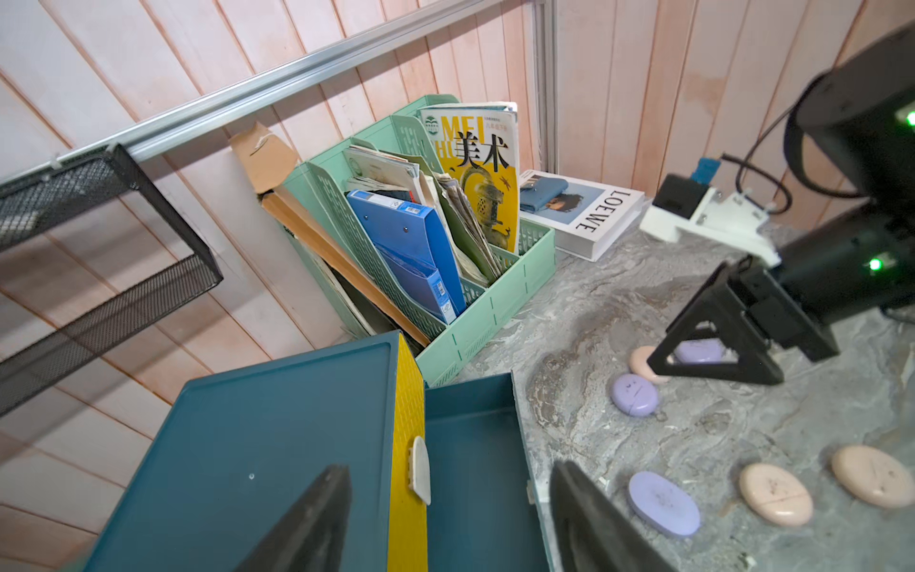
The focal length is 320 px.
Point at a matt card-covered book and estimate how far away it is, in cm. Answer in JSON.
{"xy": [592, 211], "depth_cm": 60.7}
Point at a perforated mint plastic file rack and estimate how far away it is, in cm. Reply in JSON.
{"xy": [449, 344], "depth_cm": 44.7}
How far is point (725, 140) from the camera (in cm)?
57.2
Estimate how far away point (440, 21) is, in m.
0.512
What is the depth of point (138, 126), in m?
0.336
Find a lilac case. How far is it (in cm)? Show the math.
Pixel: (668, 509)
Edges: (650, 523), (677, 486)
Span in the image = √((677 − 650)² + (523 − 486)²) = 46 px
Physical span ≈ 4.3 cm
Distance from the camera = focal length × physical span / span in the image = 320 × 4.3 / 46 = 29.9 cm
